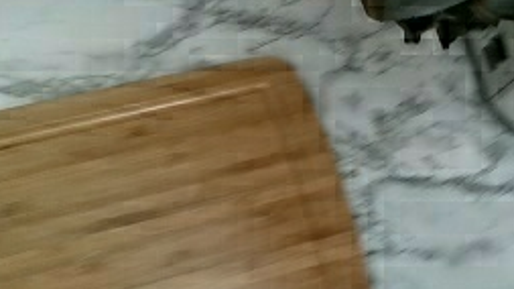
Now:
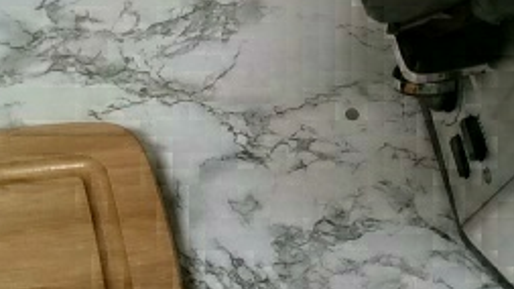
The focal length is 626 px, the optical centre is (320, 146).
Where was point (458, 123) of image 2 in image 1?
[487, 38]
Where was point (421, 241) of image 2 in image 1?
[461, 111]
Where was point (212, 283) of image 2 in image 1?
[340, 148]
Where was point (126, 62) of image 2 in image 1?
[263, 11]
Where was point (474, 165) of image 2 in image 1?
[498, 64]
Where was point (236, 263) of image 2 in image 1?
[353, 135]
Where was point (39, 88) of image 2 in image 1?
[212, 35]
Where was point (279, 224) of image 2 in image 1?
[375, 109]
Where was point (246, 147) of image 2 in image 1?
[347, 62]
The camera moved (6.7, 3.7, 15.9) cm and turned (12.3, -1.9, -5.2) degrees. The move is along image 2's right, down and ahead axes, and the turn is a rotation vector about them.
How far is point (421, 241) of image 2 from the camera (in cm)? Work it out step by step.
In image 1: (461, 111)
Lens distortion: small
Without the rotation = (461, 111) rotated by (-12.3, 1.9, 5.2) degrees = (482, 261)
Disparity in x = 482 - 421 = 61 px
Pixels from centre = 482 - 320 = 162 px
Depth = (focal length * move right - pixels from centre * move ahead) / disparity = (626 * 6.7 - 162 * 15.9) / 61 = (4194.2 - 2575.8) / 61 = 1618.4 / 61 = 26.5 cm
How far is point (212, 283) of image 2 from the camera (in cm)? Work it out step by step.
In image 1: (340, 148)
Lens distortion: small
Without the rotation = (340, 148) rotated by (-12.3, 1.9, 5.2) degrees = (355, 287)
Disparity in x = 355 - 212 = 143 px
Pixels from centre = 355 - 320 = 35 px
Depth = (focal length * move right - pixels from centre * move ahead) / disparity = (626 * 6.7 - 35 * 15.9) / 143 = (4194.2 - 556.5) / 143 = 3637.7 / 143 = 25.4 cm
